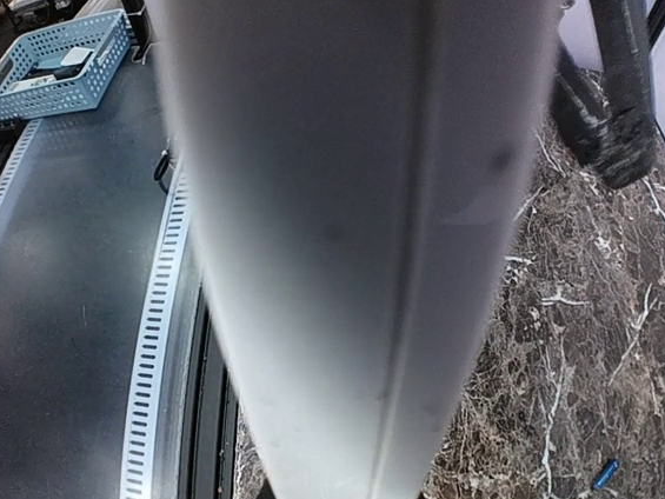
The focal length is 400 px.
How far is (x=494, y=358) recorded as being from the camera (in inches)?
15.98

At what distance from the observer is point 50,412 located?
1.229 feet

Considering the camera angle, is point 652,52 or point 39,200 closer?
point 39,200

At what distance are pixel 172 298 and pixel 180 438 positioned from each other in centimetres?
15.9

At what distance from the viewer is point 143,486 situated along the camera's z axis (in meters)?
0.342

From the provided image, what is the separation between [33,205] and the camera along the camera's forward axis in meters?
0.508

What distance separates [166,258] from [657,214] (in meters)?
0.708

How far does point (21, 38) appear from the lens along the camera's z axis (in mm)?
607

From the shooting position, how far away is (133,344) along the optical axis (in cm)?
41.6

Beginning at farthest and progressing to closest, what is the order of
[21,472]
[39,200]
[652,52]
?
[652,52] > [39,200] > [21,472]

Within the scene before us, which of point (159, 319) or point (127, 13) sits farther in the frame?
point (127, 13)

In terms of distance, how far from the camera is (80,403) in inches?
15.03

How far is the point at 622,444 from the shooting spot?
1.143 feet

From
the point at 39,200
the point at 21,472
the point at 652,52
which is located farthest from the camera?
the point at 652,52

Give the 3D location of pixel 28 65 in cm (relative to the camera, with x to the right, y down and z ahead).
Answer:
(-66.7, -40.0, 64.6)

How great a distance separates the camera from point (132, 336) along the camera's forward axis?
0.420 meters

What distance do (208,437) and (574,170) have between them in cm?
59.7

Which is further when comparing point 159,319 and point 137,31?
point 137,31

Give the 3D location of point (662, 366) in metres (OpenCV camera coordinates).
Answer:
(0.424, 0.153, 0.384)

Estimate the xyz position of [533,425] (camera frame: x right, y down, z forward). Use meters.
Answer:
(0.216, 0.190, 0.370)

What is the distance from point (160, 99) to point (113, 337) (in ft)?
1.277

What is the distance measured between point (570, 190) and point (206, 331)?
0.515 meters

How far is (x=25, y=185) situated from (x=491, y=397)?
0.737 metres
